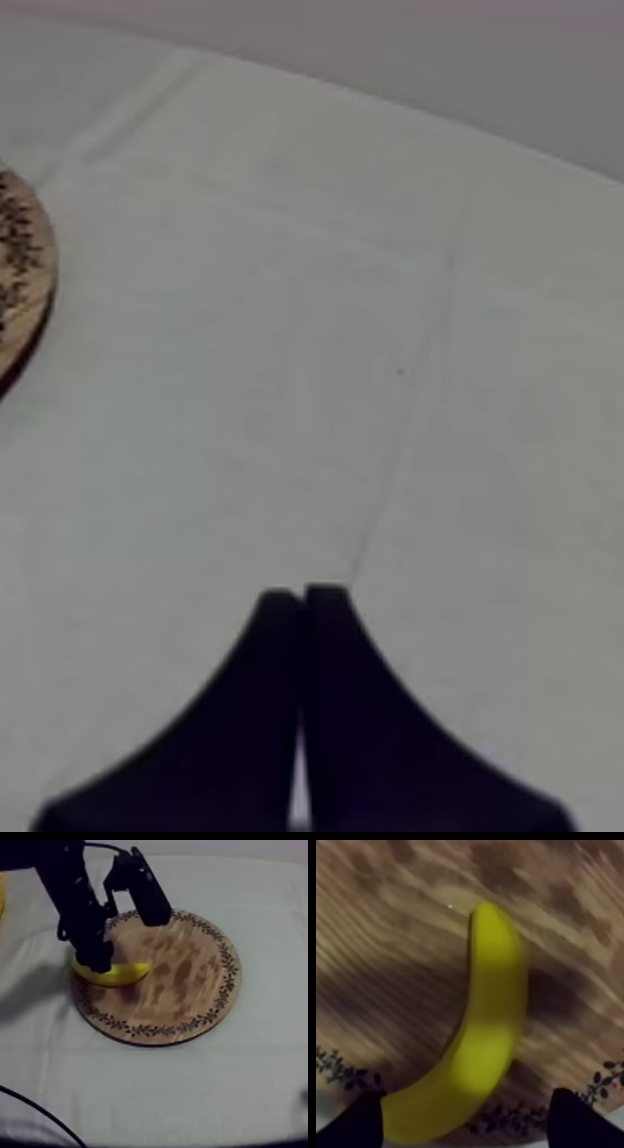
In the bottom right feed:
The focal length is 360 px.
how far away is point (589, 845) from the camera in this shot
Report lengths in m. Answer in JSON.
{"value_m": 0.186}
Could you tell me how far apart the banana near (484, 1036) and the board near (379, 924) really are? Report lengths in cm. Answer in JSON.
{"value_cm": 9.1}
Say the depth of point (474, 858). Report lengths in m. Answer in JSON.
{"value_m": 0.195}
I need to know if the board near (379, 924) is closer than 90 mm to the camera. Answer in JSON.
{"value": false}
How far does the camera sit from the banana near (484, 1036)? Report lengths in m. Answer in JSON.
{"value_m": 0.199}
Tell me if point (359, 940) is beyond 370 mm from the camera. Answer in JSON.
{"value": false}
